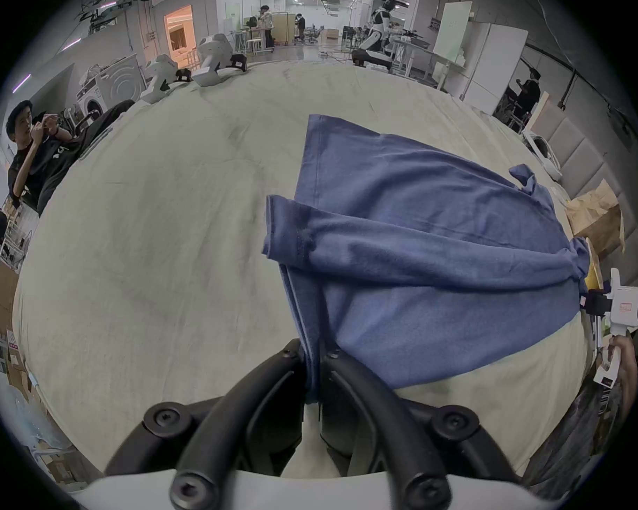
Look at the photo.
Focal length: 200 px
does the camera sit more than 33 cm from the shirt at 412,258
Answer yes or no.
no
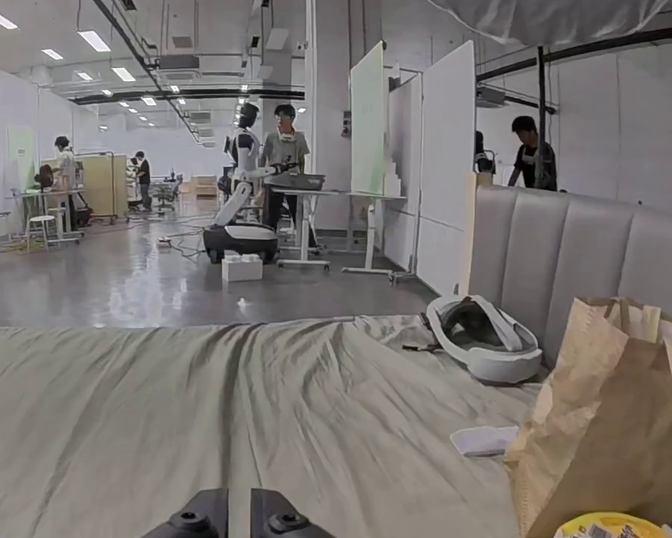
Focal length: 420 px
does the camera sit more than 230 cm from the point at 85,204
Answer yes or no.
yes
